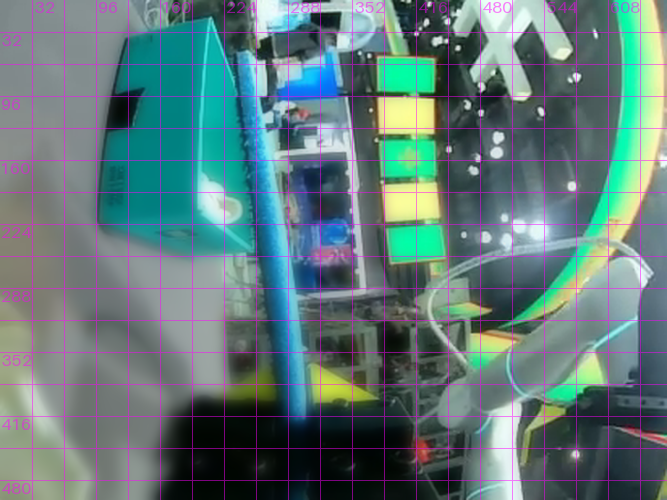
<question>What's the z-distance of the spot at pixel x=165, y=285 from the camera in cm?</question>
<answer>55</answer>
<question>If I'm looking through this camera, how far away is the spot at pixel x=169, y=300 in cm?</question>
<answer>56</answer>
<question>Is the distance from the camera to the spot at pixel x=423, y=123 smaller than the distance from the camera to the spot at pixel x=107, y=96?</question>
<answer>no</answer>
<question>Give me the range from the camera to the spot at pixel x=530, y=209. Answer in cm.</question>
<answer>525</answer>
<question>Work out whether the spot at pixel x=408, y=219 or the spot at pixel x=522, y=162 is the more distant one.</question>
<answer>spot at pixel x=408, y=219</answer>
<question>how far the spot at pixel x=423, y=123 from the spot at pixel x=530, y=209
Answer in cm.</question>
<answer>309</answer>
